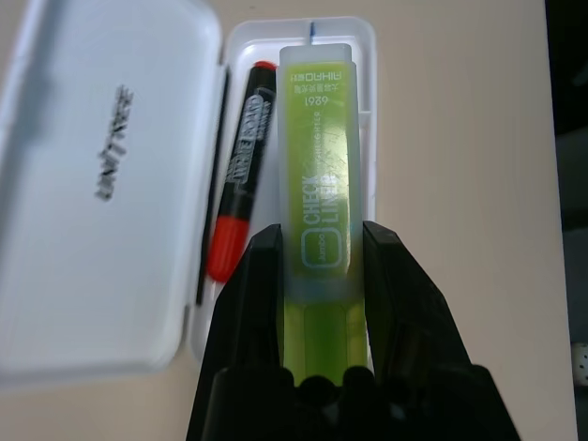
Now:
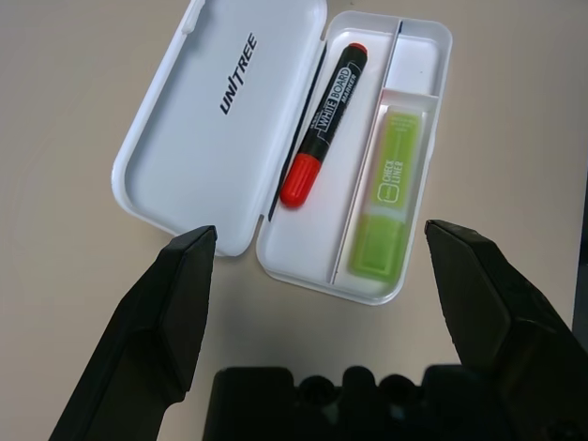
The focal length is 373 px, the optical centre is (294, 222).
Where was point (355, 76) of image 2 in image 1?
[270, 103]
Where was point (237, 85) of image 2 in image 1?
[118, 158]
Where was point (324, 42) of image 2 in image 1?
[224, 67]
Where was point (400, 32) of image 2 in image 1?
[314, 34]
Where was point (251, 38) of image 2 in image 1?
[124, 92]
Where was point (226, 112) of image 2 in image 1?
[108, 197]
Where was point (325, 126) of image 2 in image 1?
[244, 175]
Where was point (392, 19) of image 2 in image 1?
[300, 21]
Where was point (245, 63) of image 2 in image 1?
[122, 126]
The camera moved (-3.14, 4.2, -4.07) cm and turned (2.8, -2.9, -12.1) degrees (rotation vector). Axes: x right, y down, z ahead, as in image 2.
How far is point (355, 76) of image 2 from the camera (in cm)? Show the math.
Same point in image 1: (270, 103)
Lens distortion: small
Without the rotation = (270, 103) rotated by (-2.8, 2.9, 12.1) degrees = (312, 122)
Parallax in y = 122 − 76 = 46 px
Pixels from centre = 122 − 222 = -100 px
Depth = (focal length × move down − pixels from centre × move ahead) ÷ parallax = (373 × 4.2 − (-100) × (-4.07)) ÷ 46 = (1566.6 − 407) ÷ 46 = 1159.6 ÷ 46 = 25.2 cm
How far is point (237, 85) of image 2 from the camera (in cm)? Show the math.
Same point in image 1: (118, 158)
Lens distortion: small
Without the rotation = (118, 158) rotated by (-2.8, 2.9, 12.1) degrees = (157, 145)
Parallax in x = 157 − 237 = -80 px
Pixels from centre = 157 − 294 = -137 px
Depth = (focal length × move right − pixels from centre × move ahead) ÷ parallax = (373 × (-3.14) − (-137) × (-4.07)) ÷ (-80) = (-1171.22 − 557.59) ÷ (-80) = -1728.81 ÷ (-80) = 21.6 cm
